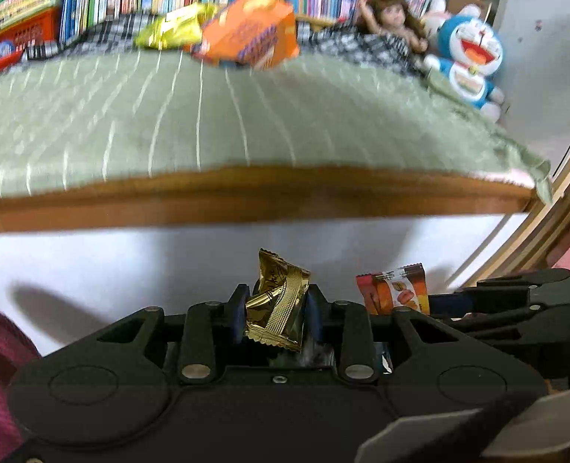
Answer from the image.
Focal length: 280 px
### the blue plush toy at x=471, y=60 vs the doll at x=388, y=19, which is further away
Tell me briefly.
The doll is the farther one.

### What's the distance from my viewpoint to the green striped bed cover at x=243, y=119? Tell me briefly.
Depth: 19.3 cm.

### What's the distance to point x=89, y=412 from the camera position? Tell me briefly.
Looks like 3.7 cm.

### At what distance from the camera does the yellow bag at x=169, y=27 appear? Tell me briefly.
Around 27.0 cm.

### distance camera the crumpled gold wrapper at x=276, y=283
Tell me briefly.
It's 15.0 cm away.

### From where this photo was taken, how far away is point x=254, y=373? Tell me briefly.
Looks like 6.1 cm.

### How far is the blue plush toy at x=471, y=60 located from the crumpled gold wrapper at x=276, y=283? Tell me briefly.
I'd say 64.1 cm.

